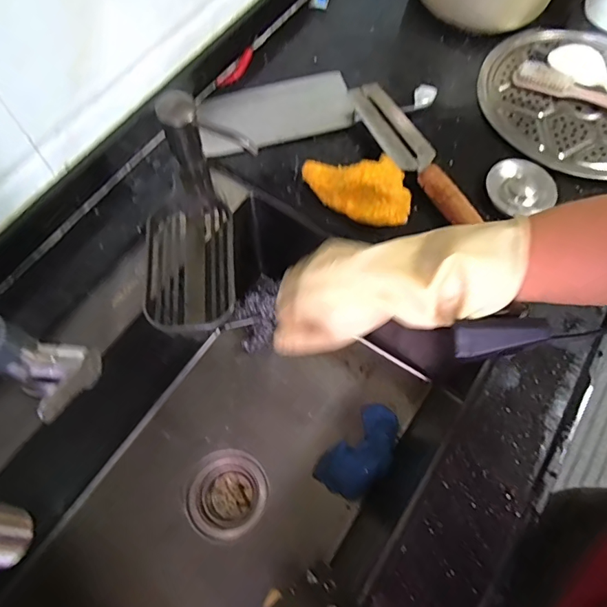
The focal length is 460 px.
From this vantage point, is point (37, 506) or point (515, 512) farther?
point (37, 506)

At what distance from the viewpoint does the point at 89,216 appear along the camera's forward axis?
0.56 metres

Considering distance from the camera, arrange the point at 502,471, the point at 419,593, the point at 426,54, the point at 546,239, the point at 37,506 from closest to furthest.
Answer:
1. the point at 546,239
2. the point at 419,593
3. the point at 502,471
4. the point at 37,506
5. the point at 426,54

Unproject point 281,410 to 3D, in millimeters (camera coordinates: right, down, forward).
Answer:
(-32, 160, 678)

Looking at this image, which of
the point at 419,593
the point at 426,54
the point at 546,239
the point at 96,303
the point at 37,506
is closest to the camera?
the point at 546,239

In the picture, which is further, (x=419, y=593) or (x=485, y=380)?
(x=485, y=380)

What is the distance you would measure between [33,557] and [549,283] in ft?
2.11

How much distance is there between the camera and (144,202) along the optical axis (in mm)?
596

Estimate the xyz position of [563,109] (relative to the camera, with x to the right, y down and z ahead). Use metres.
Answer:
(0.357, -0.266, 0.625)

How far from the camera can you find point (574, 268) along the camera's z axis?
0.32m

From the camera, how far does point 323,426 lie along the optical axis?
2.206 ft

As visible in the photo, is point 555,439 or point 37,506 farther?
point 37,506

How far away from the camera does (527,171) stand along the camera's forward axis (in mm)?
569

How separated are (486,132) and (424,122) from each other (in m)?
0.08

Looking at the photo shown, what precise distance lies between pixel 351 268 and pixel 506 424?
239mm

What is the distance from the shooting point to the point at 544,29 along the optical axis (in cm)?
69.0

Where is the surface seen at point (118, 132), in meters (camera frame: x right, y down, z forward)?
(-0.228, -0.211, 0.561)

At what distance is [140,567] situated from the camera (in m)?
0.63

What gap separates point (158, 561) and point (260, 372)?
299 mm

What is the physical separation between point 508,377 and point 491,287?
17.6cm

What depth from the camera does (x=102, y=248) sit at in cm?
53.8

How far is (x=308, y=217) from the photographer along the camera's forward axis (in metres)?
0.57

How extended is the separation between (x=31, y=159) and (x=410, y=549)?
53.8cm
